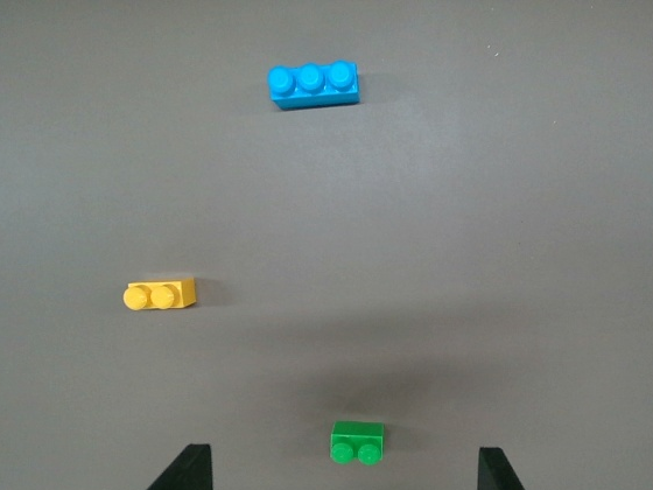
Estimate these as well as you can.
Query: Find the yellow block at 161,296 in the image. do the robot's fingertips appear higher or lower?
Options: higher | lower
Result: lower
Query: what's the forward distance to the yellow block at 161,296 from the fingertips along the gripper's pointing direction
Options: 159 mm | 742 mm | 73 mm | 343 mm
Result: 343 mm
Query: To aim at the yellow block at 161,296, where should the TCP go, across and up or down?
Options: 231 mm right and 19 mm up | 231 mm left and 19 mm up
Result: 231 mm left and 19 mm up
